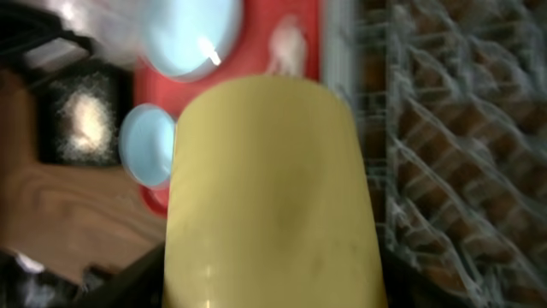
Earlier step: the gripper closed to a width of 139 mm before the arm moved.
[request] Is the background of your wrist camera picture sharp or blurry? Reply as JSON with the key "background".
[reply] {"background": "blurry"}
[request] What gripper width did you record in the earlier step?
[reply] 139 mm
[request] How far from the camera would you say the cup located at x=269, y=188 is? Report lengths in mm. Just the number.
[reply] 71
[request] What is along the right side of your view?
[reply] a metal wire rack
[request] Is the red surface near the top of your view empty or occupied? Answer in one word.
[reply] Occupied
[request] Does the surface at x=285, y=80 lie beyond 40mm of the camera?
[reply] yes
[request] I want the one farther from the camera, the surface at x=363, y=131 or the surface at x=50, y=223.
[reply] surface at x=50, y=223
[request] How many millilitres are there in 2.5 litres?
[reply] There are 2,500 millilitres in 2.5 litres.
